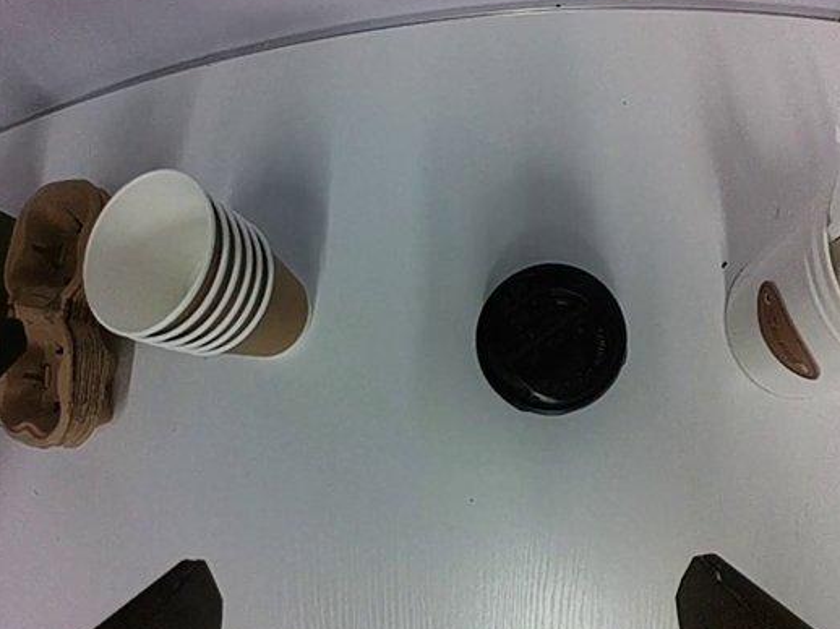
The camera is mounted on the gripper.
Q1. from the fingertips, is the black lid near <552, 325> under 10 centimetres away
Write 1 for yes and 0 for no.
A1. 0

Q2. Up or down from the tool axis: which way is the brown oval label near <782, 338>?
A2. down

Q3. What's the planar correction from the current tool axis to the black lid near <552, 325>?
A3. 6.1 centimetres to the right / 5.9 centimetres down

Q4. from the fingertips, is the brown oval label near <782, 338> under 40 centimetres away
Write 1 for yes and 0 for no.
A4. 1

